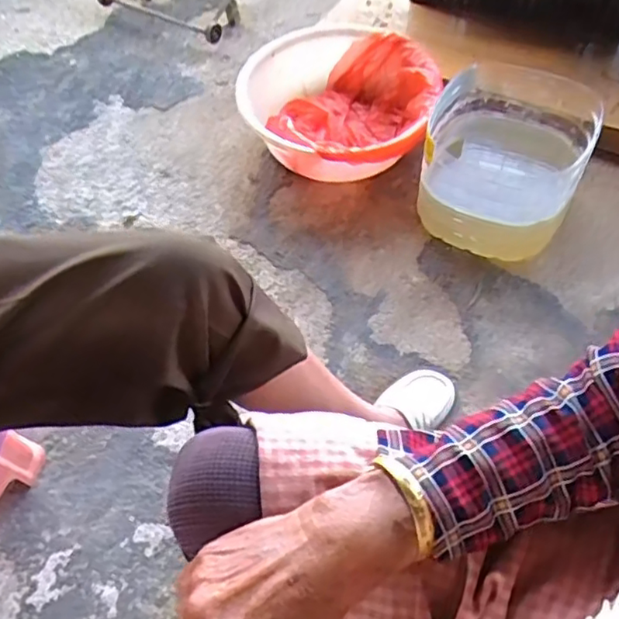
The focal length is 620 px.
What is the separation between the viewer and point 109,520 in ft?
2.763

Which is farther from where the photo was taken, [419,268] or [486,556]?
[419,268]

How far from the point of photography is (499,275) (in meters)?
1.009

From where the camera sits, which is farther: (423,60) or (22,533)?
(423,60)

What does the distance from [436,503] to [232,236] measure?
2.663 feet

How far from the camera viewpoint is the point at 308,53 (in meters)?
1.202

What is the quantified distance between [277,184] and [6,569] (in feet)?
2.479

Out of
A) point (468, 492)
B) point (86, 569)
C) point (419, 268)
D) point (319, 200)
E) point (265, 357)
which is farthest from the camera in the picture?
point (319, 200)

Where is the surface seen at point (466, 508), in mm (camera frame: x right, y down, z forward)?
(91, 116, 358)

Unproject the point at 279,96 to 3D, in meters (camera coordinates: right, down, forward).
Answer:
(-0.062, -0.445, 1.286)

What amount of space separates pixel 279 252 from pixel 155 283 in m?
0.590

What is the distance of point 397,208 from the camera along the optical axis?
44.06 inches

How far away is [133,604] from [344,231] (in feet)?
2.231

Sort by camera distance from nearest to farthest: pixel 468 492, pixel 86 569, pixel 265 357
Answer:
1. pixel 468 492
2. pixel 265 357
3. pixel 86 569

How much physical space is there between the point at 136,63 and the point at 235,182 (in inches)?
16.98

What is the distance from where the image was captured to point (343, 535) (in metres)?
0.346

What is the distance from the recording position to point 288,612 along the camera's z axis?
333 mm

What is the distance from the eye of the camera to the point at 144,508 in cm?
84.9

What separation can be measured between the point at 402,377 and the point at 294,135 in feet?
1.516

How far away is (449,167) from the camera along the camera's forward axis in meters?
0.918

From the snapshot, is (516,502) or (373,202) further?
(373,202)

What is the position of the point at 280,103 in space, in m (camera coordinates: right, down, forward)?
(-0.061, -0.429, 1.283)

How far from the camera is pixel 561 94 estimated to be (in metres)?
1.014
